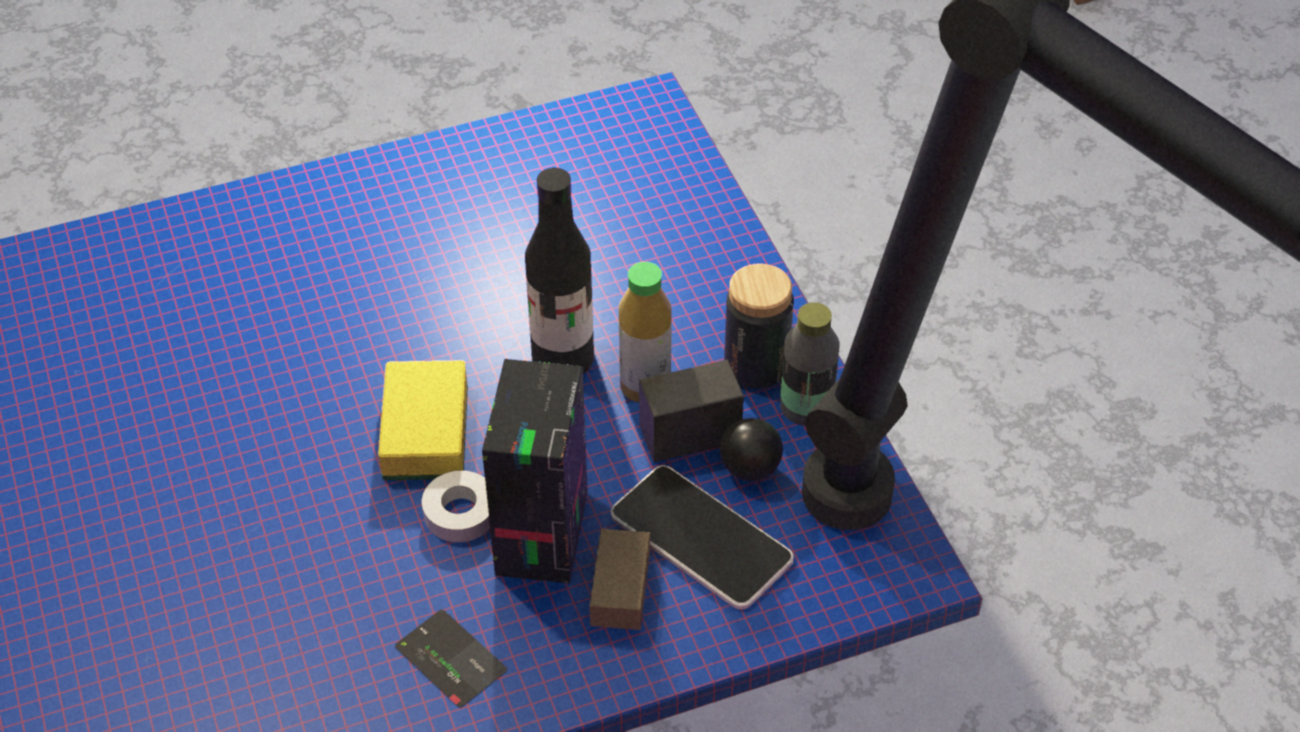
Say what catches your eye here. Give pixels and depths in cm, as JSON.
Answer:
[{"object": "card", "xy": [450, 658], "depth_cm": 167.2}, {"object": "bottle", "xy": [559, 279], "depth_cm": 177.4}]

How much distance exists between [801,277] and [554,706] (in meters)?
1.506

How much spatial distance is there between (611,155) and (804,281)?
1010 mm

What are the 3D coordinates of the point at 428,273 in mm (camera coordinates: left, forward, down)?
(219, 1970, -91)

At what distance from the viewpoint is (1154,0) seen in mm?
3500

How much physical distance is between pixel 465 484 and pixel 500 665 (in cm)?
18.3

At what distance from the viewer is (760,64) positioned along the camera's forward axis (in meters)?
3.388

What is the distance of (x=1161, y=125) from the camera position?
1260 millimetres

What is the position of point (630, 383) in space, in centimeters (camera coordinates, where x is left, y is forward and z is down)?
(1.8, 184.3, 1.6)

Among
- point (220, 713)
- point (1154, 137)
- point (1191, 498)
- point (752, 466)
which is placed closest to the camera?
point (1154, 137)

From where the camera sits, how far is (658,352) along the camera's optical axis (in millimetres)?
1810

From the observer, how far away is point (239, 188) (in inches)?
80.78

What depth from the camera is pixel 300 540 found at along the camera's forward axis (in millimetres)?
1755

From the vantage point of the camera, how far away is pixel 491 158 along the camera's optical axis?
2081 millimetres

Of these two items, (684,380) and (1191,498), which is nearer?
(684,380)

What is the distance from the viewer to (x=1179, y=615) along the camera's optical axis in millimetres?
2643

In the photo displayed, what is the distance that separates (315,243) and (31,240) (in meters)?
0.287

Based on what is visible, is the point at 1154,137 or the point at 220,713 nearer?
the point at 1154,137
